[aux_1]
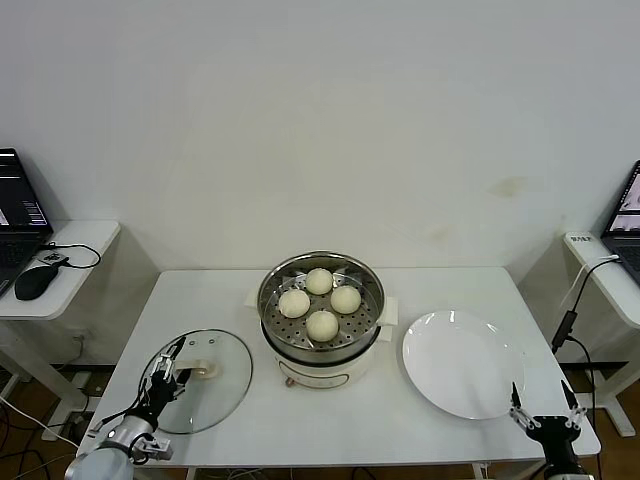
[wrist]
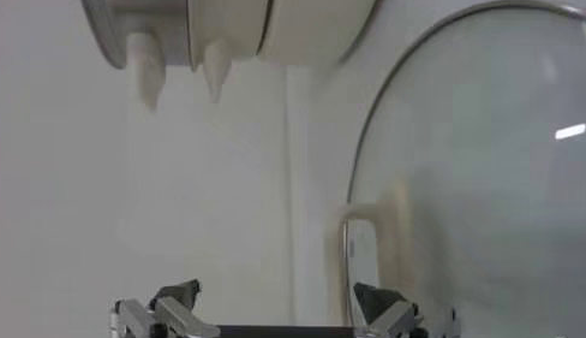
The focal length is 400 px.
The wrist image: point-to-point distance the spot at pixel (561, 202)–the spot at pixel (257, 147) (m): 0.465
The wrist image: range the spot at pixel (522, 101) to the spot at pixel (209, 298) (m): 0.480
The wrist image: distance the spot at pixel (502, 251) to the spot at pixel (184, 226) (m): 0.450
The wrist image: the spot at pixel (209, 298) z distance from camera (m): 0.558
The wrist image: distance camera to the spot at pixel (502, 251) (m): 0.209
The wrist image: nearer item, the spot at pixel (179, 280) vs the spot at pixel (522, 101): spot at pixel (522, 101)
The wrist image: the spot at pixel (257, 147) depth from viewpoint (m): 0.610
